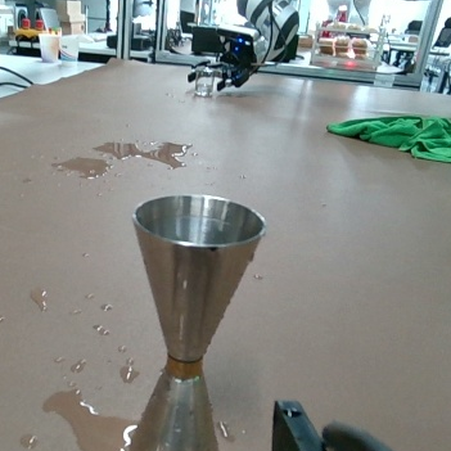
### Give me the in-plane correction for aiming the gripper at the brown puddle at <104, 437>. (Unit: inches)
left: 0.6, then down: 1.5

### Fingertips to the jigger at <186, 279>, what's the distance, in inches? Digits only.
2.0

### Please tell me the depth of the brown puddle at <104, 437> as seen from the camera. (Unit: inches) Digits only.
9.2

